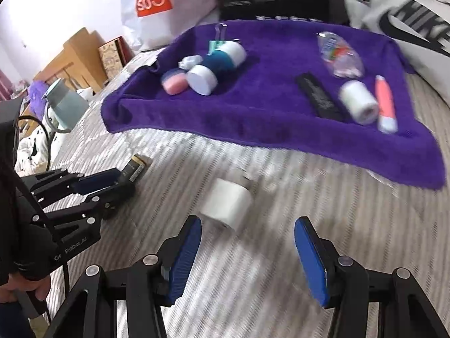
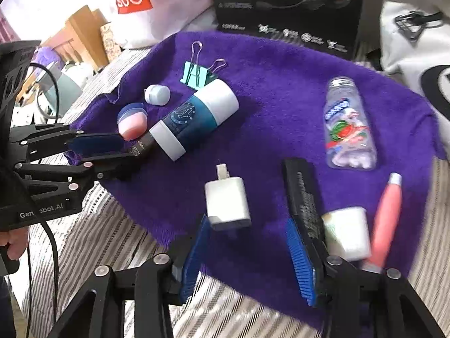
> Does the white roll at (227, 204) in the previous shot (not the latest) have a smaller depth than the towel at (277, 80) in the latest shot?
yes
